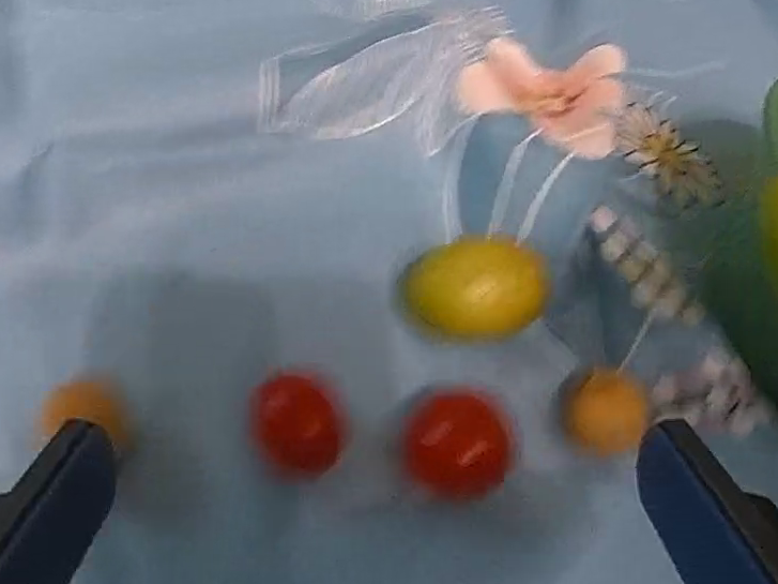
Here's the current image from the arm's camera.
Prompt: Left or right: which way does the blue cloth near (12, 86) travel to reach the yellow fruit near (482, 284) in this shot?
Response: right

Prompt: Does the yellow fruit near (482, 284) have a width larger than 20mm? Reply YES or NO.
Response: YES.

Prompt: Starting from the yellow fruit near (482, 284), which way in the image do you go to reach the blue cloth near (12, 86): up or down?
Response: up

